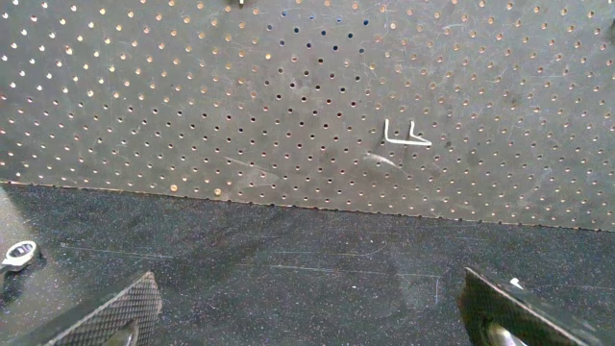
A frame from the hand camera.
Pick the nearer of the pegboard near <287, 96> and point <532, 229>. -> It's the pegboard near <287, 96>.
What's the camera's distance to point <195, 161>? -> Estimated at 359 mm.
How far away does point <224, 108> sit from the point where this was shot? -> It's roughly 329 mm from the lens.
